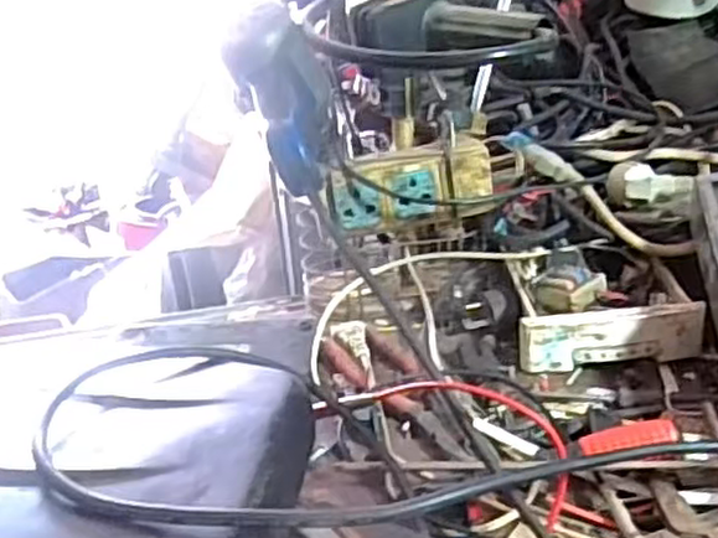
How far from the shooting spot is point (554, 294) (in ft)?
2.091

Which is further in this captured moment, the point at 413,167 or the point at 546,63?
the point at 546,63

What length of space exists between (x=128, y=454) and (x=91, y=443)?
0.021 m

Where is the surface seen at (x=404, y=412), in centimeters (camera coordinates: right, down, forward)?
(3.1, 9.7, 58.7)

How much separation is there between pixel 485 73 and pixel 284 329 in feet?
0.873

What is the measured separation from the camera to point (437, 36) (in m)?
0.636

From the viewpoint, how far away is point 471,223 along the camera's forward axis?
727 millimetres

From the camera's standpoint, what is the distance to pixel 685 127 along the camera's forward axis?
0.819 m

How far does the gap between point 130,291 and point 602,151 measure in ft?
5.093

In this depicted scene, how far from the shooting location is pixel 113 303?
2.073m

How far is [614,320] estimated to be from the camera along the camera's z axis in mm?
607

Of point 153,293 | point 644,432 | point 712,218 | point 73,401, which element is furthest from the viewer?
point 153,293

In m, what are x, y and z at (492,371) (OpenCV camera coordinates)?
(0.097, 0.074, 0.624)

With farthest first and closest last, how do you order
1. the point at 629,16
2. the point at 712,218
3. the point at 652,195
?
the point at 629,16, the point at 652,195, the point at 712,218

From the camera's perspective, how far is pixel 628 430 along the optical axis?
0.508m

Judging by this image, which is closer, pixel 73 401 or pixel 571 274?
pixel 73 401

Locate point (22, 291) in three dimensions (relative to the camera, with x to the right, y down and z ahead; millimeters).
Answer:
(-846, 58, 2227)

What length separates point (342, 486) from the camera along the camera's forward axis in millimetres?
547

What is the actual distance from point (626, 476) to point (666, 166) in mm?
356

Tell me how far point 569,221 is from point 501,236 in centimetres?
5.9

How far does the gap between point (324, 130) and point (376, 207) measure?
68mm

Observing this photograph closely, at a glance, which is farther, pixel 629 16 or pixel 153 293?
pixel 153 293

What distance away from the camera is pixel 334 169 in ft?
2.092
